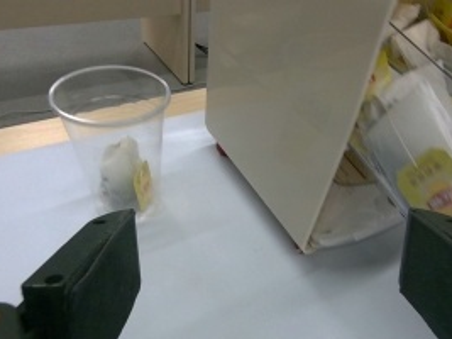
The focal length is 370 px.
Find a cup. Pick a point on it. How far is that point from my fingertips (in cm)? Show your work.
Where the fingertips would meet: pixel (273, 228), depth ≈ 11.4 cm
Cup: pixel (109, 99), depth ≈ 25.1 cm
Forward = object depth − fingertip depth = 25.1 − 11.4 = 13.7 cm
Right of the fingertips ≈ -10.1 cm
Down from the fingertips ≈ -7.9 cm
Distance = √(forward² + right² + down²) = √(13.7² + (-10.1)² + (-7.9)²) = 18.8 cm
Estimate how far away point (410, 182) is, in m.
0.163
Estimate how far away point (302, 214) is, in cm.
23.5
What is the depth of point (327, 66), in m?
0.178
